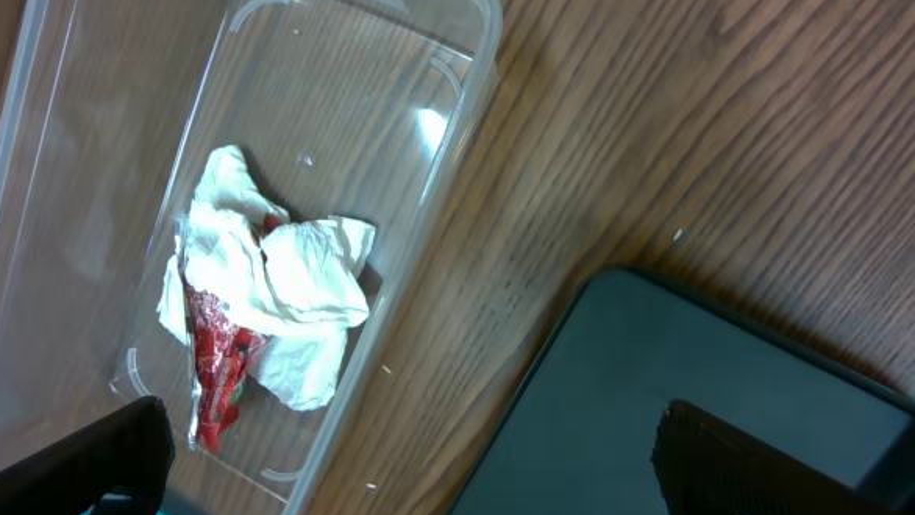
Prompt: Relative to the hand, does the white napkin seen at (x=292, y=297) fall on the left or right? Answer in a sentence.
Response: It's left for the white napkin.

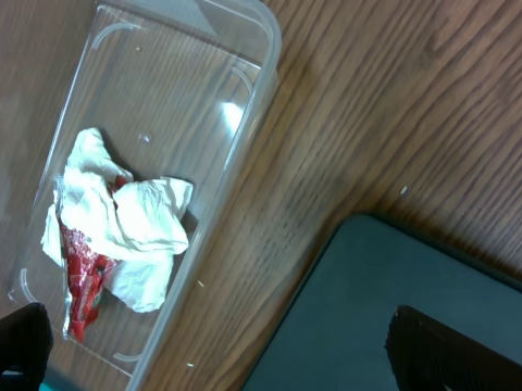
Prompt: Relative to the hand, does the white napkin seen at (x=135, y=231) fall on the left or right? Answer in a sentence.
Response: It's left for the white napkin.

